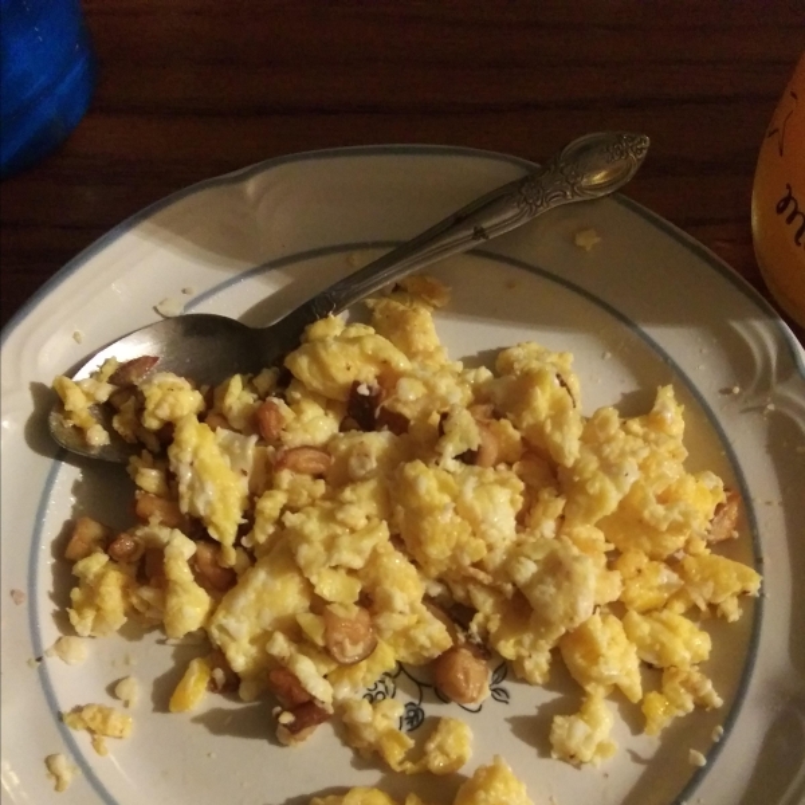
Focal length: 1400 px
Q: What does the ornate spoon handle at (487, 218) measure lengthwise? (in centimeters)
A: The physical length of the ornate spoon handle at (487, 218) comes to roughly 11.7 centimeters.
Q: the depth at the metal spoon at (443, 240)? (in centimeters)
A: The distance between the lens and the metal spoon at (443, 240) is 38.9 centimeters.
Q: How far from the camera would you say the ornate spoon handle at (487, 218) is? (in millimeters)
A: The ornate spoon handle at (487, 218) sits 387 millimeters from the camera.
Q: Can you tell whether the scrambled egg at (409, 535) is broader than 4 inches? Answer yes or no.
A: yes
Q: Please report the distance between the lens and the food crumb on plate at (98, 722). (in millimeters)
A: The food crumb on plate at (98, 722) appears at a camera distance of 360 millimeters.
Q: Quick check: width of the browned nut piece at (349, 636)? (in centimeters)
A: To fit around the browned nut piece at (349, 636), the fingers should spread 1.3 centimeters.
